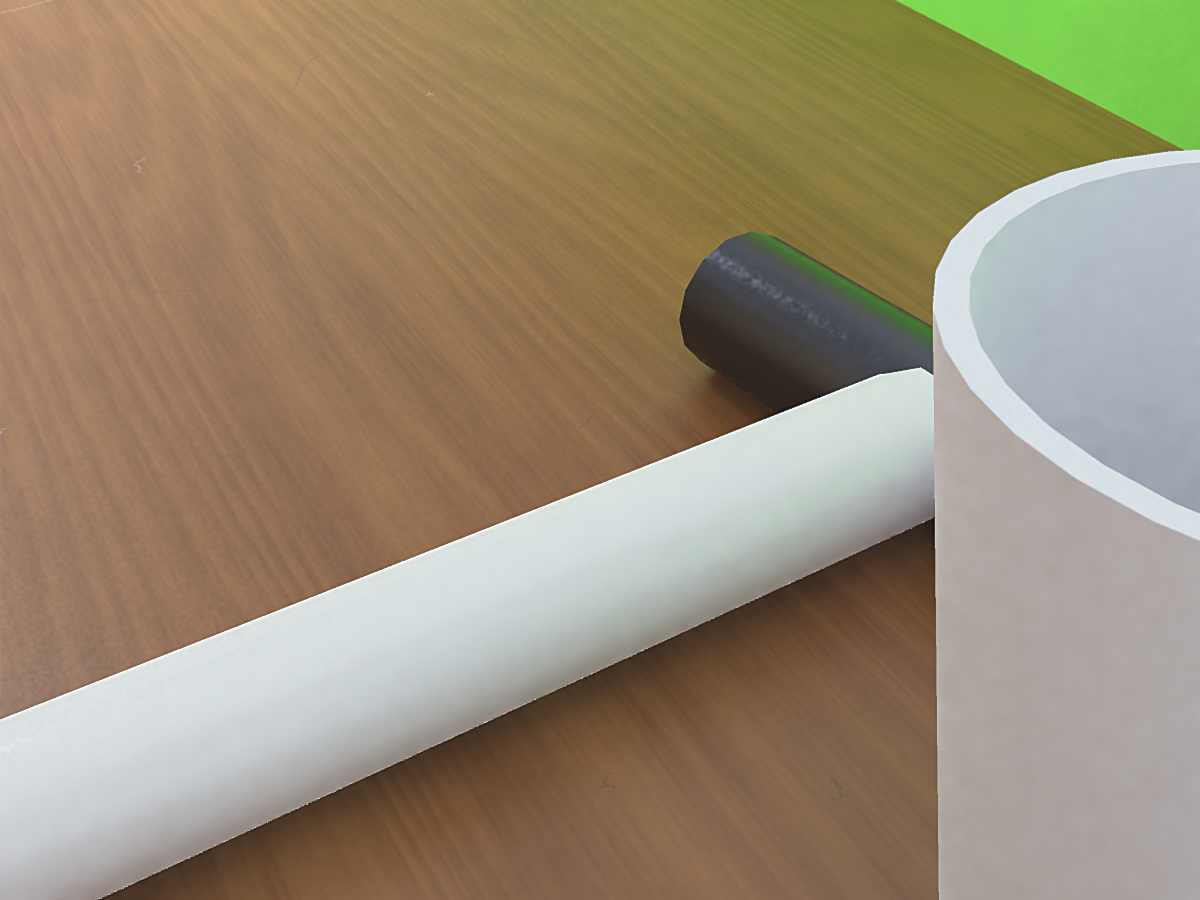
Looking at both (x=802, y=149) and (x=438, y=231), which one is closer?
(x=438, y=231)

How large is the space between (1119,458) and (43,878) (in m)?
0.130

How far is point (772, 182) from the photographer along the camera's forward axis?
1.296 ft

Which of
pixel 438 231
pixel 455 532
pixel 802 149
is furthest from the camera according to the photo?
pixel 802 149

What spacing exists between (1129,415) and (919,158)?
0.236 m

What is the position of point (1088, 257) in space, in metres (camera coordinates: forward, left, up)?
(0.170, -0.049, 0.019)

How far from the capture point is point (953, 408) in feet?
0.458

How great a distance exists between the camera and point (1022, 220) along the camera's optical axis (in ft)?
0.528

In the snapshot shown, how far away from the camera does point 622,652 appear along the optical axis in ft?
0.791

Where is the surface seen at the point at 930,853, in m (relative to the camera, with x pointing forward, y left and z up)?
(0.222, -0.043, -0.052)

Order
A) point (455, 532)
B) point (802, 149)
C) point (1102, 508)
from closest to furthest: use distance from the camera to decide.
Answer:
1. point (1102, 508)
2. point (455, 532)
3. point (802, 149)

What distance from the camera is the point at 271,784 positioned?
0.212 m

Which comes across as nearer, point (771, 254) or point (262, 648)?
point (262, 648)

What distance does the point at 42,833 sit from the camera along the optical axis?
19.7 centimetres

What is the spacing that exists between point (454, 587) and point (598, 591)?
2.1cm

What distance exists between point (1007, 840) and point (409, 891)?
0.294 feet

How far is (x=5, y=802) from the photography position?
196 millimetres

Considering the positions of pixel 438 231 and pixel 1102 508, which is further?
pixel 438 231

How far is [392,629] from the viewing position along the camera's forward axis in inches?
8.71

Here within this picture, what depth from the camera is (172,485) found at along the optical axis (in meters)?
0.291

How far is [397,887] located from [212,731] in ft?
0.103

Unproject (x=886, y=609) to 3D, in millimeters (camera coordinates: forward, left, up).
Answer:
(264, -44, -25)

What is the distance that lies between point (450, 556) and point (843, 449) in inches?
2.53
